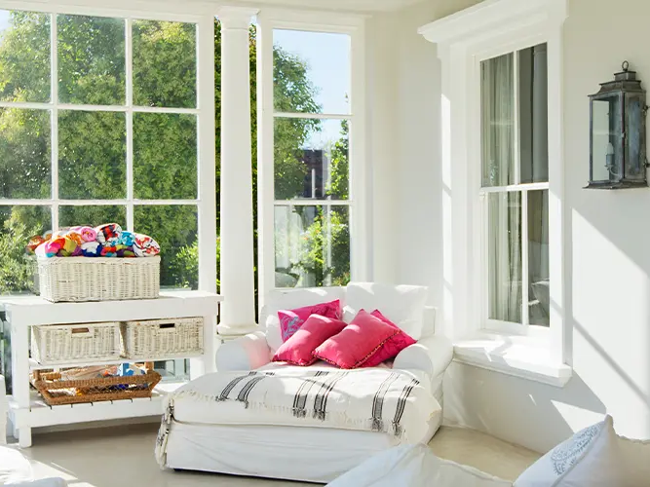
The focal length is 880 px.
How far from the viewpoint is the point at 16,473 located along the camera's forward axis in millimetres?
2487

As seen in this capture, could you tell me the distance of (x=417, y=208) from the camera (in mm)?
5359

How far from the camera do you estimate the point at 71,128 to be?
4929mm

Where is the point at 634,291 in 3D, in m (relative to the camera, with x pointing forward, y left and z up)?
(3.83, -1.31, -0.20)

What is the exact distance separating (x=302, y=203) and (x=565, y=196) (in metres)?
1.77

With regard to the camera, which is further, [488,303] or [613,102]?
[488,303]

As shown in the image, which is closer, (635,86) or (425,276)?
(635,86)

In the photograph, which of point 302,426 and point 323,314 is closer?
point 302,426

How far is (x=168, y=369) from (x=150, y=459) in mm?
984

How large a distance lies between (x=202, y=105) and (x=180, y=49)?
35cm

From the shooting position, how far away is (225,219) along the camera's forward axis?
5.25m

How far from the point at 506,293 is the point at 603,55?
1.43 metres

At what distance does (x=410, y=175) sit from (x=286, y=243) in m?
0.87

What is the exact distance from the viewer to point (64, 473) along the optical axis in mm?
3949

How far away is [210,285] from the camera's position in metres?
5.16

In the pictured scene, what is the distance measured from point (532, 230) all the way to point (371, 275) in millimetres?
1236

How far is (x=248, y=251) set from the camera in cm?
528

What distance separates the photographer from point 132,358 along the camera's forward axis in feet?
15.2

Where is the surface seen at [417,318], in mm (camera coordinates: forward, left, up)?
(4788, -495, -401)

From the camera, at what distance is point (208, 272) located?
5.18m

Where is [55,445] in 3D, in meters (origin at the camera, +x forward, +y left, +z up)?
(4.46, 1.38, -1.03)
